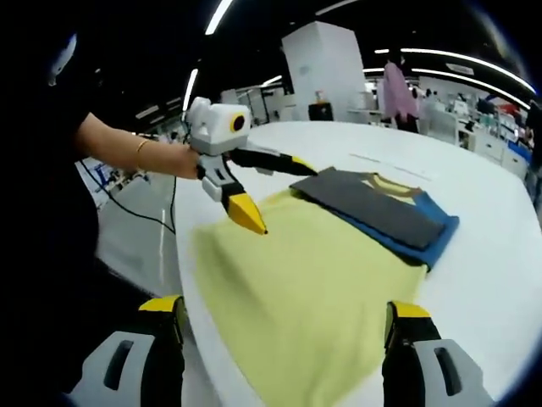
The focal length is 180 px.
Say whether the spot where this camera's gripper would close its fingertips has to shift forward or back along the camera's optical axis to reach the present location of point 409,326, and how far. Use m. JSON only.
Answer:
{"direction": "back", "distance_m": 0.064}

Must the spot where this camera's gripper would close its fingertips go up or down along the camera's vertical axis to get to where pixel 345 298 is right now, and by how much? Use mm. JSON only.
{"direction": "down", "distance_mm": 37}

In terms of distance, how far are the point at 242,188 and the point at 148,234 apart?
25.3cm

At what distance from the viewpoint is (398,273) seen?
0.604 ft

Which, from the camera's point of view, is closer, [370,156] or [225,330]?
[225,330]

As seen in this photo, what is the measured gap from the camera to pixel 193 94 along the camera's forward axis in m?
3.68

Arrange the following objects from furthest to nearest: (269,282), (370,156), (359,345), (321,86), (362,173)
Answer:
(321,86) → (370,156) → (362,173) → (269,282) → (359,345)

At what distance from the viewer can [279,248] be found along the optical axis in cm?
27.3

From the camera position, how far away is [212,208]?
0.44 m

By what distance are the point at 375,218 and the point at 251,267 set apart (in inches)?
8.34

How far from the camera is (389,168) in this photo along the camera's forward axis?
41.4 cm

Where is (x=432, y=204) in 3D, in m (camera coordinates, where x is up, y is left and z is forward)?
(0.026, -0.296, 0.258)

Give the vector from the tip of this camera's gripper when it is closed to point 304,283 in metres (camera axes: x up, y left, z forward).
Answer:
(-0.027, -0.019, 0.087)

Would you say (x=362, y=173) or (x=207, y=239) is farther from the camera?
(x=362, y=173)

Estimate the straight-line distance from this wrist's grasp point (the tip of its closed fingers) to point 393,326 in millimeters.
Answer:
76

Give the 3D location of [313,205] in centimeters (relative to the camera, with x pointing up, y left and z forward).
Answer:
(2.3, -6.4, 34.1)

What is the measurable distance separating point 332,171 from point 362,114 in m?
2.70

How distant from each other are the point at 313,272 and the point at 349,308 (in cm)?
6.9

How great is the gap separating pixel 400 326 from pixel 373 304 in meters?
0.12

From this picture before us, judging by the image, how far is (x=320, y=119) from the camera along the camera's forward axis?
244.6 centimetres

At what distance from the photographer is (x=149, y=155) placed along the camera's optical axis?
0.23 m

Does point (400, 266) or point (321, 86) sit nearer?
point (400, 266)

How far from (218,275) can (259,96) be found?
5345 mm

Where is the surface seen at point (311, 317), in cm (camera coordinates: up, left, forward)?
(-11.0, -3.4, 17.6)

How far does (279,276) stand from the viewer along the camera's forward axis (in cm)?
23.2

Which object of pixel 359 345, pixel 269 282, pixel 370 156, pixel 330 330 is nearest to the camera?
pixel 359 345

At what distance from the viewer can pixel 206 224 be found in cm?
38.3
